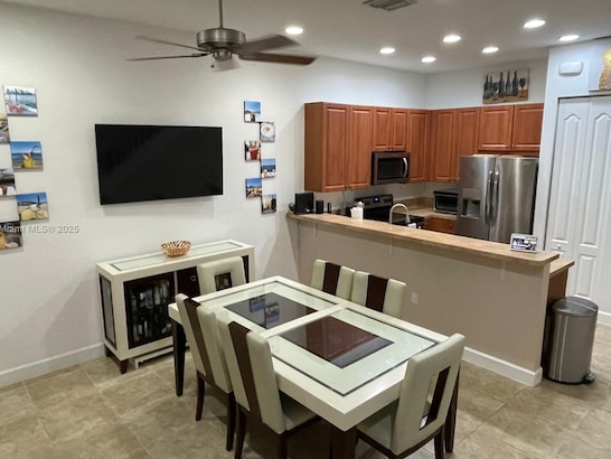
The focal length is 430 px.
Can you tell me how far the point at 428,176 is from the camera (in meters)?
6.20

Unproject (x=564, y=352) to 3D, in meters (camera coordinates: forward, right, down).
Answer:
(3.37, 2.01, 0.95)

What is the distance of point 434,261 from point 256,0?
256 cm

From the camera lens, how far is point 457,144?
5837 millimetres

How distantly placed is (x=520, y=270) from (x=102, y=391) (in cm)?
337

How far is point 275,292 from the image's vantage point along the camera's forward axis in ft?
10.5

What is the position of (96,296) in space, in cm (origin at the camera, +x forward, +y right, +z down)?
(371, -184, 59)

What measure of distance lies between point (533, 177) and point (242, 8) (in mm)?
3616

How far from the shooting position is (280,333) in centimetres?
253

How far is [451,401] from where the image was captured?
8.18 feet

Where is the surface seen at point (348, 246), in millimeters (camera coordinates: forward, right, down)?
(4633, 464, 188)

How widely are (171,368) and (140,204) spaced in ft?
4.88

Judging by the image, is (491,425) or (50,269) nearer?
(491,425)

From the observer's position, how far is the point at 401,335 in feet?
8.26

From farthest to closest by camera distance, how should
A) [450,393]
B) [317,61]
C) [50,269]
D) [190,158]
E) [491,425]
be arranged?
[317,61], [190,158], [50,269], [491,425], [450,393]

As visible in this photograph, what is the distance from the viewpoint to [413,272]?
13.3ft

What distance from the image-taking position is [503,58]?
5.10 m

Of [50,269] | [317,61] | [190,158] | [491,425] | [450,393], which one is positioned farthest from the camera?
[317,61]

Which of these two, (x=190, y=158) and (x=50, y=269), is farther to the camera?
(x=190, y=158)

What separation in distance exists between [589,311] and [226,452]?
286cm

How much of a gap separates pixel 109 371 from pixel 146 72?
2.59 meters

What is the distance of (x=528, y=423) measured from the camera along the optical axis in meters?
2.93
